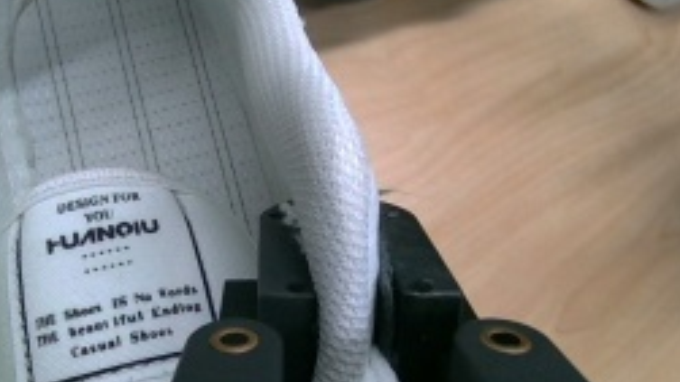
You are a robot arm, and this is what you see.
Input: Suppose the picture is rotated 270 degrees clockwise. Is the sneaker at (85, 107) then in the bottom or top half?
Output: bottom
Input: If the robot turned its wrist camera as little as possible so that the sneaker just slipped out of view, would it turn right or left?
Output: right
